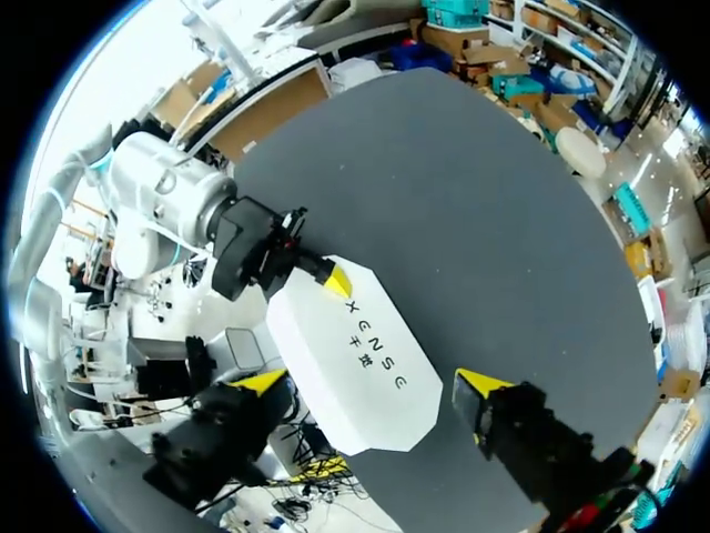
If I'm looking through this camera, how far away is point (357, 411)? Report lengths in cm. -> 21.7 centimetres
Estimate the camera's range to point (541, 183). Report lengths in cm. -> 34.4 centimetres
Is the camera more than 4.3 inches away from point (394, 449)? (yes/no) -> yes
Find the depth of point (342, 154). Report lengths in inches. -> 17.6 inches
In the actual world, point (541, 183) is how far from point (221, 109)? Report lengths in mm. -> 1338 millimetres
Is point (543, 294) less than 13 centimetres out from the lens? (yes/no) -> no
